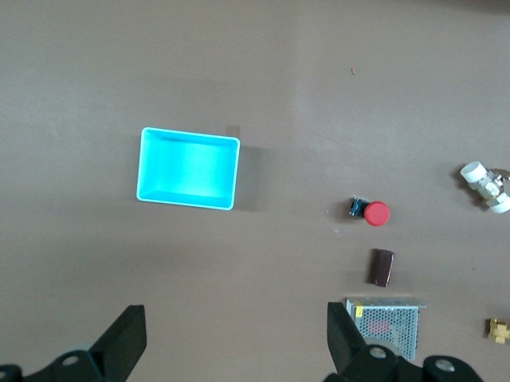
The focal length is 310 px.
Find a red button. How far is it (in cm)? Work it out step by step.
Pixel: (376, 211)
Opposite edges: (364, 213), (389, 213)
Size in the image = 389 − 364 = 25 px
Real size ≈ 3.9 cm
Distance from the camera = focal length × real size / size in the image = 310 × 3.9 / 25 = 48.4 cm
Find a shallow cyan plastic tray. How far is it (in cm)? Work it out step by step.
Pixel: (188, 169)
Opposite edges: (139, 163), (236, 174)
Size in the image = √((236 − 139)² + (174 − 163)²) = 98 px
Real size ≈ 15.7 cm
Distance from the camera = focal length × real size / size in the image = 310 × 15.7 / 98 = 49.7 cm
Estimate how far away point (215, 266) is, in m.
0.545
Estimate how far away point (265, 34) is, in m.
0.505
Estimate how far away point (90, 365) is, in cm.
10.1
